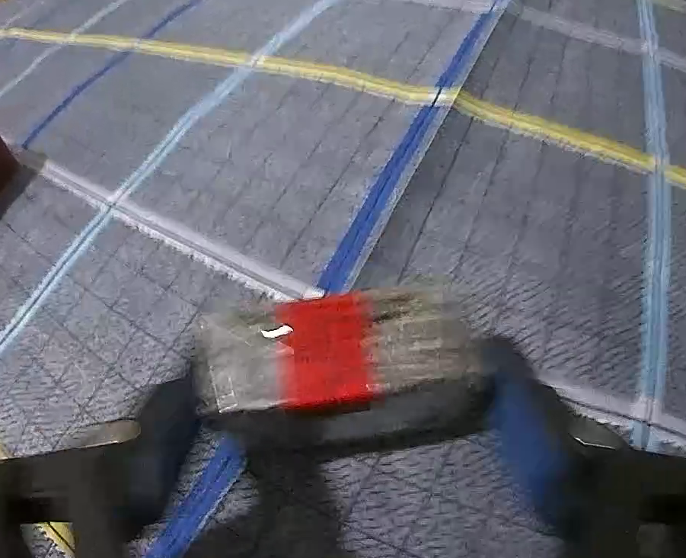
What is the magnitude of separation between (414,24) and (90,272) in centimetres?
21.0

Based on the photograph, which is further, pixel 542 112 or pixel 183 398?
pixel 542 112

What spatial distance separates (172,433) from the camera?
0.083 metres

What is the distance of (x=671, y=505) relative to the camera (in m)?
0.059

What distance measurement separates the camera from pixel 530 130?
6.92 inches

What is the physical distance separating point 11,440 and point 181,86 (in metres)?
0.190

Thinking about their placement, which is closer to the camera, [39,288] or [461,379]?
[461,379]

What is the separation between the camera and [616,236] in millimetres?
143

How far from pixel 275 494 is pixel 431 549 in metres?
0.042

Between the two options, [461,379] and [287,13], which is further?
[287,13]

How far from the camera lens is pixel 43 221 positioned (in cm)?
18.0

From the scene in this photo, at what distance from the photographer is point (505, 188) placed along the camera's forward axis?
160mm

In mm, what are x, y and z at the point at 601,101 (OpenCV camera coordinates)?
(121, -80, 184)

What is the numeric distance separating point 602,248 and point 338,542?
12.2cm

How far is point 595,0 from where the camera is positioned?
245mm

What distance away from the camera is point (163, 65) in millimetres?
242

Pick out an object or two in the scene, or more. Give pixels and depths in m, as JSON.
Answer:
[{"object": "red-banded snack", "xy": [326, 350], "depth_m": 0.098}]

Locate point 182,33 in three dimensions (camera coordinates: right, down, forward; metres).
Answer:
(-0.107, -0.158, 0.265)
